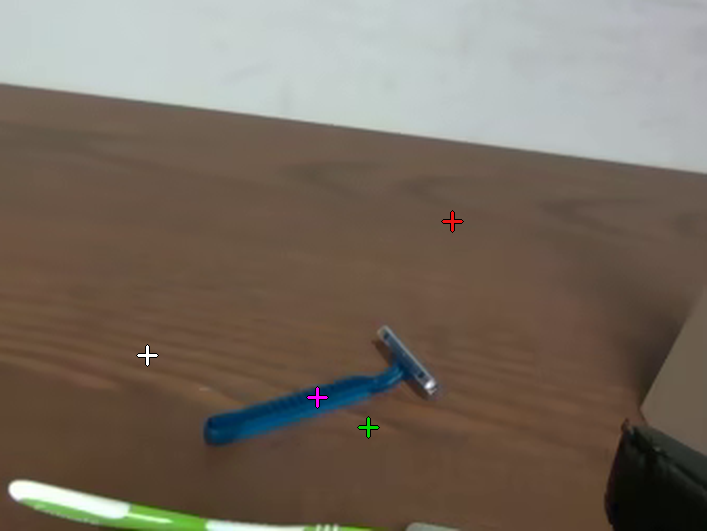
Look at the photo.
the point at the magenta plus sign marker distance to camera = 33 cm
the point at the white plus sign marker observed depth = 34 cm
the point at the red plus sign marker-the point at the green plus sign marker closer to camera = the point at the green plus sign marker
